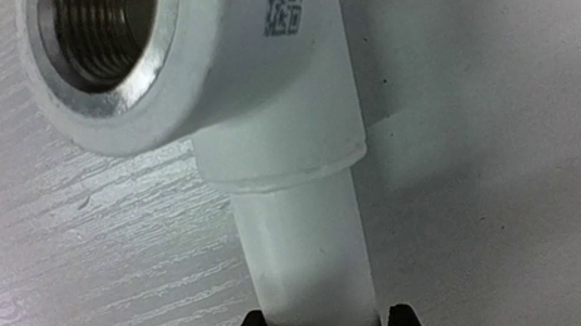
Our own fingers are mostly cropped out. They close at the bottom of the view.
Cam view up-or-down from the gripper axis for the white pipe at (309, 271)	up
EE-frame delta to the tee socket at (103, 13)	0.04m to the left; 0.08m up; 0.00m back
